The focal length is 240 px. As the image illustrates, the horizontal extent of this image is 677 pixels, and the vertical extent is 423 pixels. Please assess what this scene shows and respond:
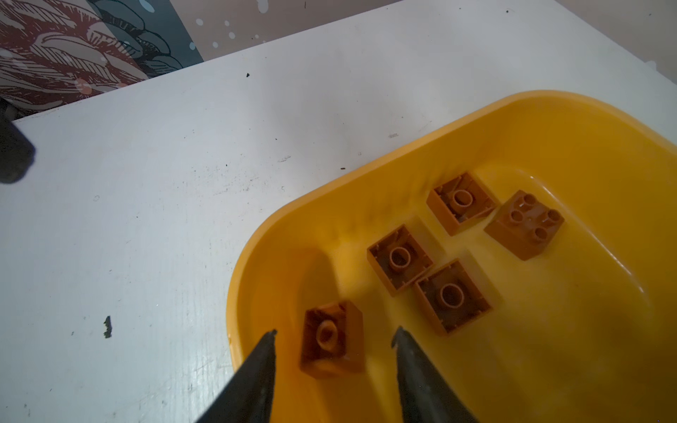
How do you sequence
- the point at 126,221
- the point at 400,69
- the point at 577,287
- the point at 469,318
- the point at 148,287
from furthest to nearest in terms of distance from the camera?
the point at 400,69 → the point at 126,221 → the point at 148,287 → the point at 577,287 → the point at 469,318

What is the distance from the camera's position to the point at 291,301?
0.552 feet

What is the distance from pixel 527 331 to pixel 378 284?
0.312ft

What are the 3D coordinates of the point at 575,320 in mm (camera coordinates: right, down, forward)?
(150, 67, 150)

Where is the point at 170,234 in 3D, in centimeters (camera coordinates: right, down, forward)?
(-14.5, 2.2, 20.6)

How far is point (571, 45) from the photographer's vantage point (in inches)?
10.26

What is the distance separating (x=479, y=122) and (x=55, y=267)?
1.144 ft

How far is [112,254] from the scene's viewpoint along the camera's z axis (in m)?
0.203

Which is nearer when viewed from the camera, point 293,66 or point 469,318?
point 469,318

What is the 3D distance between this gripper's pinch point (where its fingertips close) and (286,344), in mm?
64

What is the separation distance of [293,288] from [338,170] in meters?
0.104

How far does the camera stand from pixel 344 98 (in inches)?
10.08

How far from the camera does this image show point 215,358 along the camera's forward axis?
16.3 centimetres

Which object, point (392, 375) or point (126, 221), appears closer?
point (392, 375)

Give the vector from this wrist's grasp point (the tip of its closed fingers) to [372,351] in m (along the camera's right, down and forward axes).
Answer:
(0.023, 0.037, 0.059)

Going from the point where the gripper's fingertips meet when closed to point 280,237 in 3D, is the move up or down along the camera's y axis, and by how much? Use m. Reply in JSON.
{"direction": "up", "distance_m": 0.034}

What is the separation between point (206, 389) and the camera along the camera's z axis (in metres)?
0.156

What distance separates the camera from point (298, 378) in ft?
0.453

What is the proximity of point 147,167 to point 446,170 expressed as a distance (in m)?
0.281

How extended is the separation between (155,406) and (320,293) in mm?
125

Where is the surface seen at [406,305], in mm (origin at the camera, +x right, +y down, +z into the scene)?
(47, 63, 163)

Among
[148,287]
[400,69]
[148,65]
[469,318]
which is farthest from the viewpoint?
[148,65]

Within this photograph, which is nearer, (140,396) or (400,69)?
(140,396)

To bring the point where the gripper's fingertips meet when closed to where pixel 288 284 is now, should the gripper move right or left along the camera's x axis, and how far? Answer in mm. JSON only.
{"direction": "left", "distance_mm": 33}

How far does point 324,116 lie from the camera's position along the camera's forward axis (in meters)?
0.247

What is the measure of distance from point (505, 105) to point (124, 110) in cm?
38.4

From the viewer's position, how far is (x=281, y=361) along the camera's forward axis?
0.129 metres
